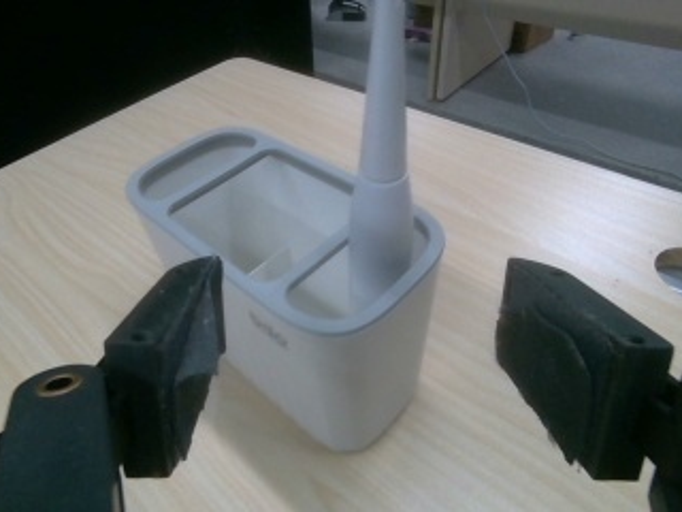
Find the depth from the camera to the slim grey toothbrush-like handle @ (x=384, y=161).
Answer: 14.3 cm.
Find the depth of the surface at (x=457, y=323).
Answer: 28.9 cm.
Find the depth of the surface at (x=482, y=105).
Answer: 167.0 cm.
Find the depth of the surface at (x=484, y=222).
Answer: 34.9 cm.
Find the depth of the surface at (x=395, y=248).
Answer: 16.5 cm.
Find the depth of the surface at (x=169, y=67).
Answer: 107.8 cm.
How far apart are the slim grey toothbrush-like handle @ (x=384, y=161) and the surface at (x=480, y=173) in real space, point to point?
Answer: 27.1 cm.
